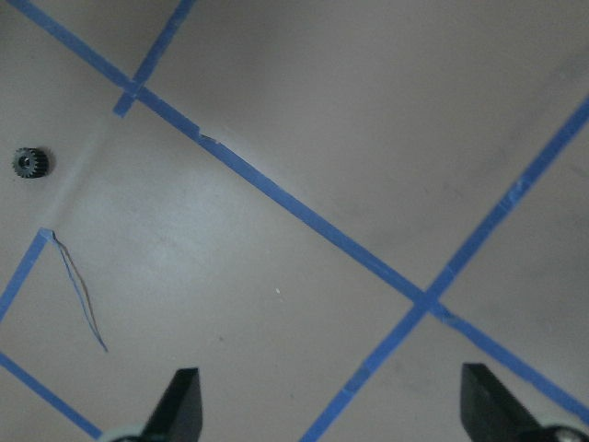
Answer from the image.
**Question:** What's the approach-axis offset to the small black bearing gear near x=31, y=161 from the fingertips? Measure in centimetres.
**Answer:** 15.1 cm

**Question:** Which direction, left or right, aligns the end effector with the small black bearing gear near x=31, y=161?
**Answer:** Left

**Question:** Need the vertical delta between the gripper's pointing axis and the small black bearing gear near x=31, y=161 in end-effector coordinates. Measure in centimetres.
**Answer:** 8.7 cm up

